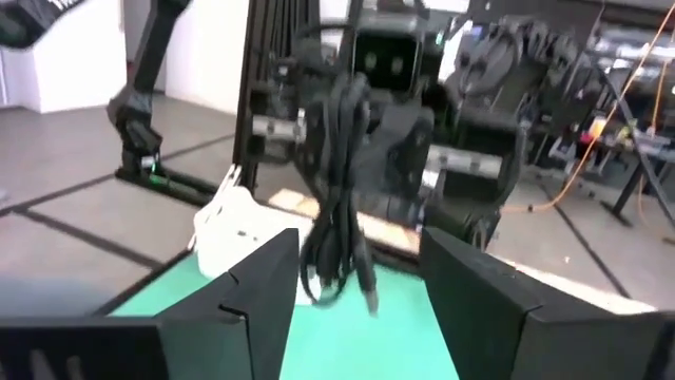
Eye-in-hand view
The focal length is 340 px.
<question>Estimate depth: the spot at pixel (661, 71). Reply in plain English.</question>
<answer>I'd say 10.6 feet.</answer>
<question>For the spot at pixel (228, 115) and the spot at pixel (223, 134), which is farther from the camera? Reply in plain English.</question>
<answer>Farther: the spot at pixel (228, 115)</answer>
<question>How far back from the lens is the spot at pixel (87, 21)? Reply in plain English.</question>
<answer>10.6 feet, roughly.</answer>
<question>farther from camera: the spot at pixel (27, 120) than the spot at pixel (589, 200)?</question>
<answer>no</answer>
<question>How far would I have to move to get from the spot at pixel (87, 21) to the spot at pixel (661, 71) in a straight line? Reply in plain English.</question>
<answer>18.1 feet</answer>
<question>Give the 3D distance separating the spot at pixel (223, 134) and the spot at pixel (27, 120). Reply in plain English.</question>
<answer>About 5.5 feet.</answer>
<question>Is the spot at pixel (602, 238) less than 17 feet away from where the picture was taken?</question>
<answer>yes</answer>
